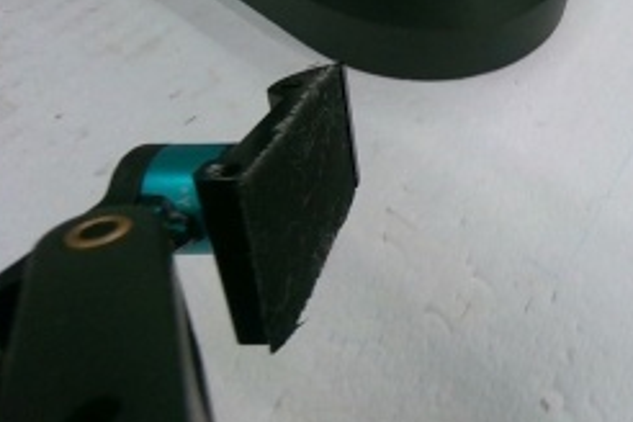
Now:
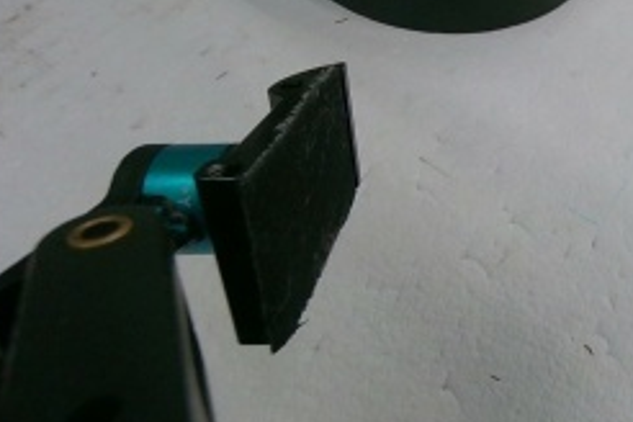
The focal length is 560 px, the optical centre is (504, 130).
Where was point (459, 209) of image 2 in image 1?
[423, 261]
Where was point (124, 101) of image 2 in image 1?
[90, 146]
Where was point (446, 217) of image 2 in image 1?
[410, 269]
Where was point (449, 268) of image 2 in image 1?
[411, 322]
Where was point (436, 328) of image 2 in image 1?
[396, 383]
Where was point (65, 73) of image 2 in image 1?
[29, 115]
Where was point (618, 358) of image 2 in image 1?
[574, 414]
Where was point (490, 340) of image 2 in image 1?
[449, 396]
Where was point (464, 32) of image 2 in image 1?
[434, 79]
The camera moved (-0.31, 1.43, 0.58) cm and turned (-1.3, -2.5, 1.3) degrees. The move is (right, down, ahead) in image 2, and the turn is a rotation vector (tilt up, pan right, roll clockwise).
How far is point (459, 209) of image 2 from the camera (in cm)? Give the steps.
Match in image 1: (423, 261)
Lens distortion: small
Without the rotation = (423, 261) rotated by (1.3, 2.5, -1.3) degrees = (451, 249)
Disparity in y = 249 - 209 = 40 px
Pixels from centre = 249 - 130 = 119 px
Depth = (focal length × move down - pixels from centre × move ahead) / disparity = (560 × 1.43 - 119 × 0.58) / 40 = (800.8 - 69.02) / 40 = 731.78 / 40 = 18.3 cm
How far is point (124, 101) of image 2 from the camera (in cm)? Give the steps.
Match in image 1: (90, 146)
Lens distortion: small
Without the rotation = (90, 146) rotated by (1.3, 2.5, -1.3) degrees = (127, 142)
Disparity in y = 142 - 101 = 41 px
Pixels from centre = 142 - 130 = 12 px
Depth = (focal length × move down - pixels from centre × move ahead) / disparity = (560 × 1.43 - 12 × 0.58) / 41 = (800.8 - 6.96) / 41 = 793.84 / 41 = 19.4 cm
